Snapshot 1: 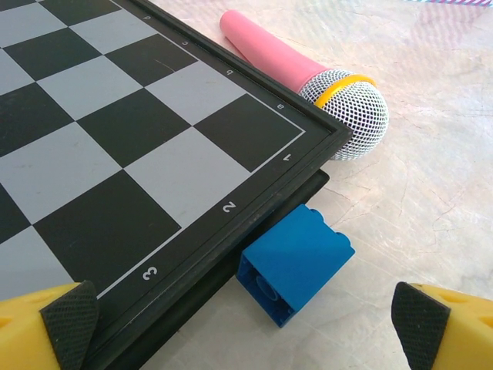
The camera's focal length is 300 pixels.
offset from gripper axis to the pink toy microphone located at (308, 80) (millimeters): right: 40; up: 49
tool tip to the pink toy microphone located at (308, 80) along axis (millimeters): 126
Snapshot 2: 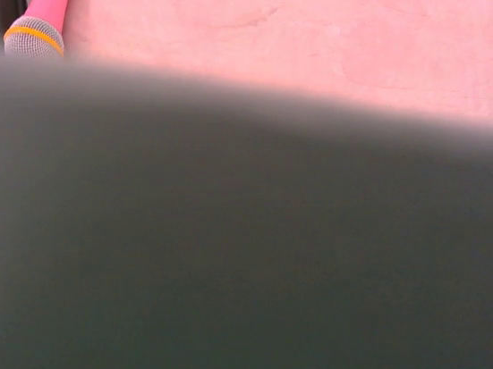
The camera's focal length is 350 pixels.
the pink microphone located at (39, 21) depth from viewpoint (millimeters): 317
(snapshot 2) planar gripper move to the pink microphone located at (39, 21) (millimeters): left: 151; up: 86
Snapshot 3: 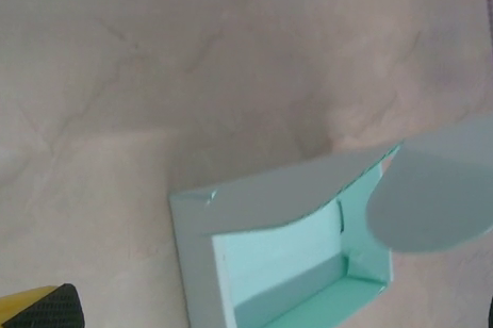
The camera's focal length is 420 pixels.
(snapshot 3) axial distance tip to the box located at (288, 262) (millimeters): 160
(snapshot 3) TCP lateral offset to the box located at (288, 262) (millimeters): right: 4
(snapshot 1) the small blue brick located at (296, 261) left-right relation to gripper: right
